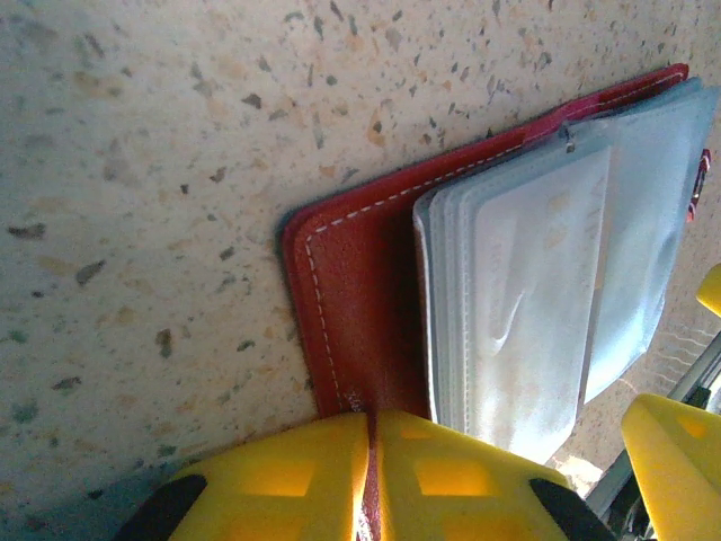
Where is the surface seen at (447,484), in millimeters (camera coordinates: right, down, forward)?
(14, 34, 69)

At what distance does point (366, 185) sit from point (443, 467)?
0.047 m

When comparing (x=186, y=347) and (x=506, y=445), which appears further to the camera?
(x=506, y=445)

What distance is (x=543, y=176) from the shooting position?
84 mm

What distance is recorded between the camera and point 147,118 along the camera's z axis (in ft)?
0.170

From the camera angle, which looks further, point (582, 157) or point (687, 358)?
point (687, 358)

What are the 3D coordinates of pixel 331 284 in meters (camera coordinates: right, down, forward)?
(-0.005, 0.002, 0.073)

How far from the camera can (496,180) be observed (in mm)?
77

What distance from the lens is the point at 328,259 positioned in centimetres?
7.1

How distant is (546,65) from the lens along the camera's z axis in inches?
4.00

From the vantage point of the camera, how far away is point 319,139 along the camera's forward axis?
0.068 m

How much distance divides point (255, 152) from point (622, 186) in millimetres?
97

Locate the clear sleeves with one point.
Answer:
[530, 282]

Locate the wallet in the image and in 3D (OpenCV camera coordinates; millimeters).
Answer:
(352, 295), at (-1, 5, 77)

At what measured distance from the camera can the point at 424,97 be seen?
80 millimetres

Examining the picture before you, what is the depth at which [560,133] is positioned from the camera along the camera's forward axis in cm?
9.7

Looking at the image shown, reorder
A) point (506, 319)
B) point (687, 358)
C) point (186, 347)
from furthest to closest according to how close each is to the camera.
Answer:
point (687, 358) > point (506, 319) > point (186, 347)

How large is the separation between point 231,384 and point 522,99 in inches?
3.39
